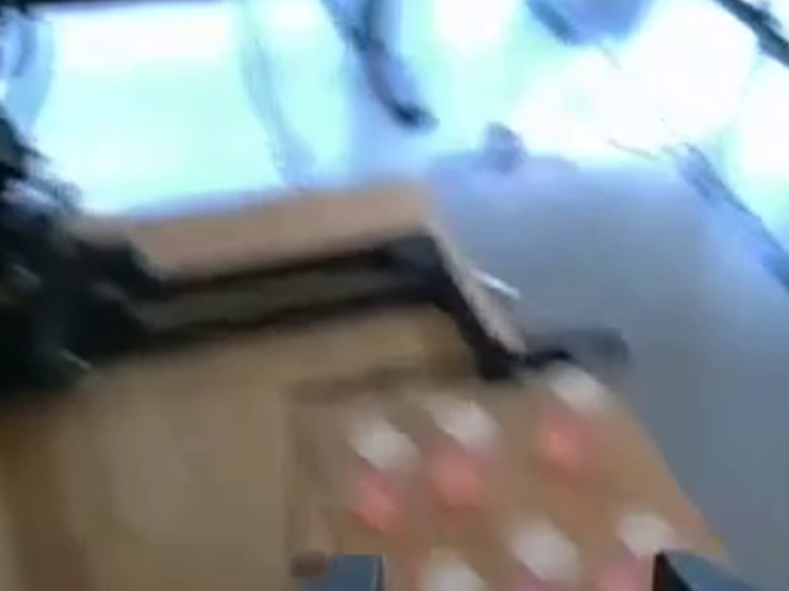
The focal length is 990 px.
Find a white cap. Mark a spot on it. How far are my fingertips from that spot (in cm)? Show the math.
Where the fingertips would meet: pixel (537, 589), depth ~ 10.9 cm
White cap: pixel (538, 544), depth ~ 53.3 cm
Ahead = object depth - fingertip depth = 53.3 - 10.9 = 42.4 cm
Right of the fingertips ~ 4.2 cm
Down from the fingertips ~ 4.7 cm
Total distance = sqrt(ahead**2 + right**2 + down**2) = sqrt(42.4**2 + 4.2**2 + 4.7**2) = 42.9 cm
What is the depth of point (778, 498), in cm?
189.8
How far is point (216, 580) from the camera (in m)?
0.661
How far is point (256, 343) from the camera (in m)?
0.814
